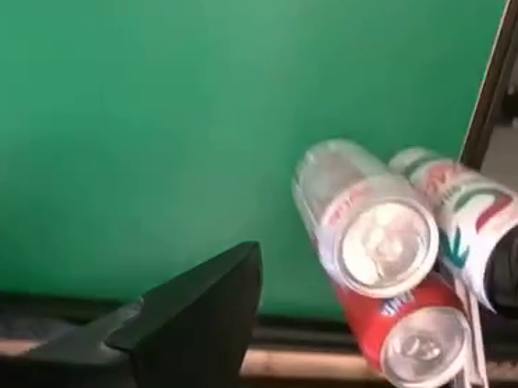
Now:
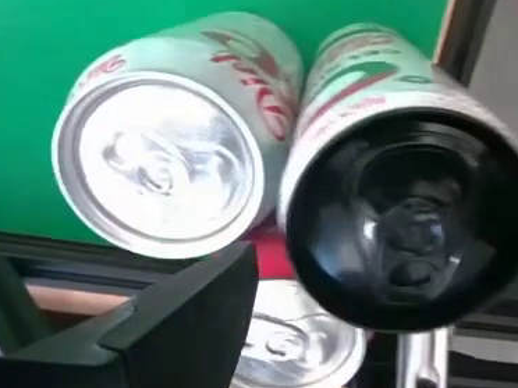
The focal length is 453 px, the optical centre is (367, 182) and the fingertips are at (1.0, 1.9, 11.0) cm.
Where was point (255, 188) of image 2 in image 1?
[429, 253]
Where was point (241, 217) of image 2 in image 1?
[421, 268]
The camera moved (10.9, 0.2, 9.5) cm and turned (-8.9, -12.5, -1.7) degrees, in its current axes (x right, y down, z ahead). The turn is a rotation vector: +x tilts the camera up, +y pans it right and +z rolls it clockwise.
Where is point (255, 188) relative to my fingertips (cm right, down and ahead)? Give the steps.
In image 1: (429, 253)
Lens distortion: small
Without the rotation = (429, 253) rotated by (8.9, 12.5, 1.7) degrees = (532, 187)
Shift in x = 532 - 255 = 277 px
Pixels from centre = 532 - 367 = 165 px
Depth = (focal length * move right - pixels from centre * move ahead) / shift = (453 * 10.9 - 165 * 9.5) / 277 = (4937.7 - 1567.5) / 277 = 3370.2 / 277 = 12.2 cm
Right of the camera = (x - centre x) * depth / focal length = (255 - 367) * 12.2 / 453 = -3.0 cm
Down from the camera = (y - centre y) * depth / focal length = (188 - 182) * 12.2 / 453 = 0.2 cm
From the fingertips = (right, down, depth) - fingertips = (-3.0, 0.2, 12.2) - (1.0, 1.9, 11.0) = (-4.0, -1.7, 1.2) cm
Is that point where the fingertips would close? no
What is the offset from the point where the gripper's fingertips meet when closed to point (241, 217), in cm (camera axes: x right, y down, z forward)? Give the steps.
In image 1: (421, 268)
Lens distortion: small
Without the rotation = (421, 268) rotated by (8.9, 12.5, 1.7) degrees = (522, 202)
Shift in x = 522 - 241 = 281 px
Pixels from centre = 522 - 367 = 155 px
Depth = (focal length * move right - pixels from centre * move ahead) / shift = (453 * 10.9 - 155 * 9.5) / 281 = (4937.7 - 1472.5) / 281 = 3465.2 / 281 = 12.3 cm
Right of the camera = (x - centre x) * depth / focal length = (241 - 367) * 12.3 / 453 = -3.4 cm
Down from the camera = (y - centre y) * depth / focal length = (217 - 182) * 12.3 / 453 = 1.0 cm
From the fingertips = (right, down, depth) - fingertips = (-3.4, 1.0, 12.3) - (1.0, 1.9, 11.0) = (-4.4, -0.9, 1.3) cm
Is that point where the fingertips would close? no
